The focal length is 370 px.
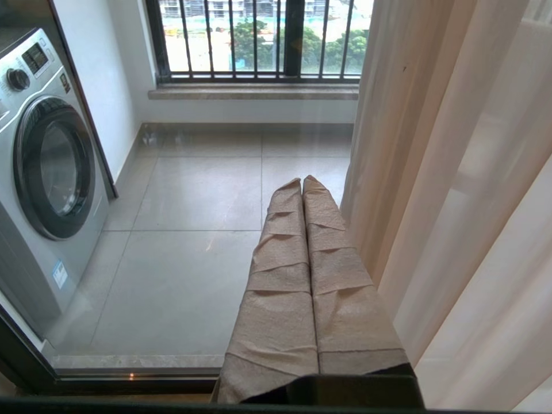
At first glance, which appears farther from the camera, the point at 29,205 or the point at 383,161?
the point at 29,205

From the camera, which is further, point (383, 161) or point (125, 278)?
point (125, 278)

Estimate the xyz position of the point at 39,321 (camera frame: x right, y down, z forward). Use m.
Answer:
(-0.791, 0.385, 1.214)

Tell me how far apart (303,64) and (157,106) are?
0.84m

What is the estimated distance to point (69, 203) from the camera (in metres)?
1.27

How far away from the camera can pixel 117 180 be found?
175.6cm

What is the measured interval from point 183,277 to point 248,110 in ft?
3.47

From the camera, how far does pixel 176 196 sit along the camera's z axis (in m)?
1.75

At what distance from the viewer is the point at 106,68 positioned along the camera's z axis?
1.67 m

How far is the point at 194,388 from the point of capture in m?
1.13

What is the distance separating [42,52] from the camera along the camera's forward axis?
114.2 cm

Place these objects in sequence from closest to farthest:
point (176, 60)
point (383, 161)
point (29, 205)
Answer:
point (383, 161), point (29, 205), point (176, 60)

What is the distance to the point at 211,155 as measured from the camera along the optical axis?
6.448 feet

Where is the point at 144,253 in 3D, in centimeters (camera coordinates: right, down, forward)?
(-54.0, 19.5, 151.1)

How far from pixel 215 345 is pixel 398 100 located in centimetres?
112.5

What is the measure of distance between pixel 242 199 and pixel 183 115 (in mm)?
682

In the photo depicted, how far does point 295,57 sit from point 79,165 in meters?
1.25

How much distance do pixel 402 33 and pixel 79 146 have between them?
1.32 metres

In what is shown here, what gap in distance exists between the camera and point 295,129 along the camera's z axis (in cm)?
212.6

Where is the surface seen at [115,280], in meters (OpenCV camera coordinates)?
(-0.621, 0.287, 1.413)

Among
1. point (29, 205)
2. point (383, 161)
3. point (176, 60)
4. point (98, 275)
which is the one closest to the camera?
point (383, 161)

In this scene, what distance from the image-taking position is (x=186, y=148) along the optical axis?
78.75 inches

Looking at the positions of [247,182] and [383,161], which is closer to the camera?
[383,161]
